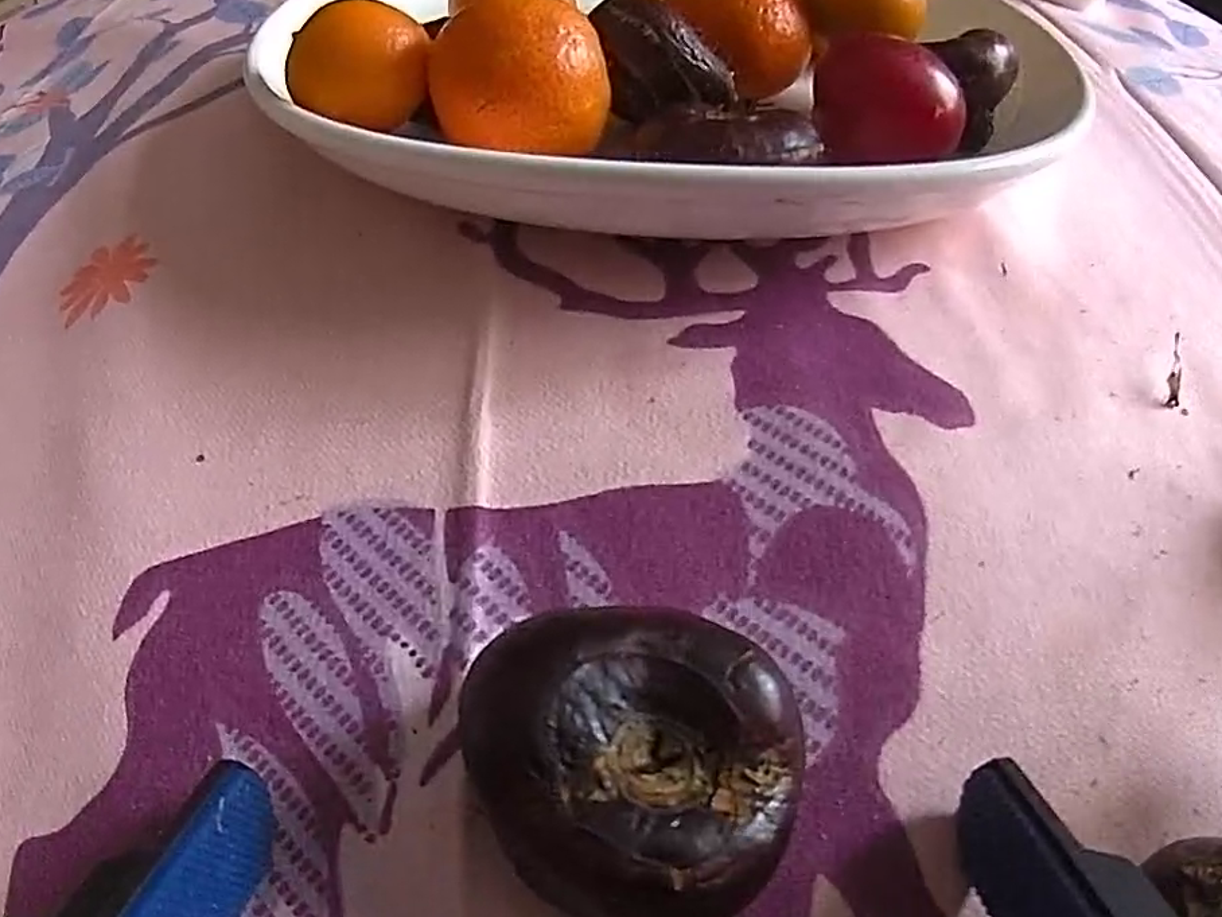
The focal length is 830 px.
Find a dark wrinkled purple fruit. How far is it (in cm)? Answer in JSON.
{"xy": [634, 748], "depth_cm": 9.8}
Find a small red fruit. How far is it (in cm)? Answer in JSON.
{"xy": [888, 97], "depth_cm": 16.1}
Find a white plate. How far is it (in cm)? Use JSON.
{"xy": [672, 199], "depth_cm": 14.3}
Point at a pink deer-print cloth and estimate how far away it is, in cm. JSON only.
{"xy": [102, 450], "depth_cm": 15.0}
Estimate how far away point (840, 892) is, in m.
0.104
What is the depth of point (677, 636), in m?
0.106
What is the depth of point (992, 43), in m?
0.177
